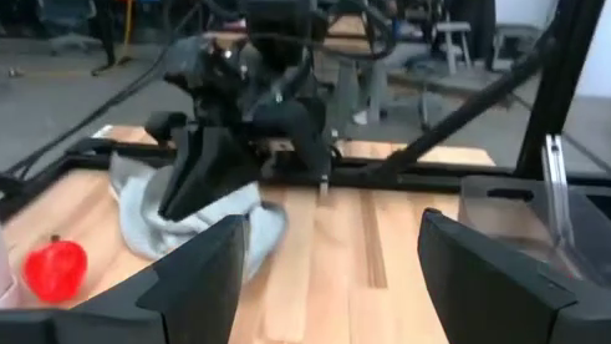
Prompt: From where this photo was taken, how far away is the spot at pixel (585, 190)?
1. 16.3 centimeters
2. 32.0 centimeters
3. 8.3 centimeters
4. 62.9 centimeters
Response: 4.

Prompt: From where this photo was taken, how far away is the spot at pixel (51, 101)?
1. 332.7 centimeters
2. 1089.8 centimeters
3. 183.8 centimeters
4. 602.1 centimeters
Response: 1.

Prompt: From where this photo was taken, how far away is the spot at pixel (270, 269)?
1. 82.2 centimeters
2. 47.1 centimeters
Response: 2.

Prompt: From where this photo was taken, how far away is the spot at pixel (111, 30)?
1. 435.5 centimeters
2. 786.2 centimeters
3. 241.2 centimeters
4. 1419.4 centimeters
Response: 1.

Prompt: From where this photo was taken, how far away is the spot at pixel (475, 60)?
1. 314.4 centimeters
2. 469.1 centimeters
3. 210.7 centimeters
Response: 1.

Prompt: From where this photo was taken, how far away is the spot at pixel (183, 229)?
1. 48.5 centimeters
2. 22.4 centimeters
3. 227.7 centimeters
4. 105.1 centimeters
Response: 1.

